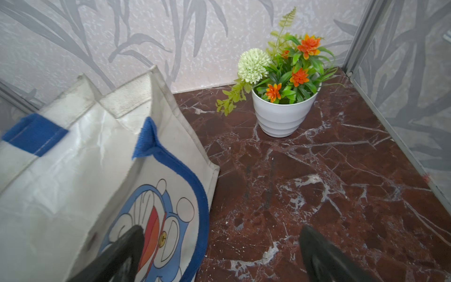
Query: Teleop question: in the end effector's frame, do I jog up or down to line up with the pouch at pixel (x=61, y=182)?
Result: down
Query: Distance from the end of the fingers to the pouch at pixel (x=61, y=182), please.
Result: 9.0in
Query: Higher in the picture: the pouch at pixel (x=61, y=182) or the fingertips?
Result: the pouch at pixel (x=61, y=182)
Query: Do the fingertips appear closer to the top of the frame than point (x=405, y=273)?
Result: yes
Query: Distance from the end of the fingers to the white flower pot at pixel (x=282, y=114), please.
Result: 10.2in
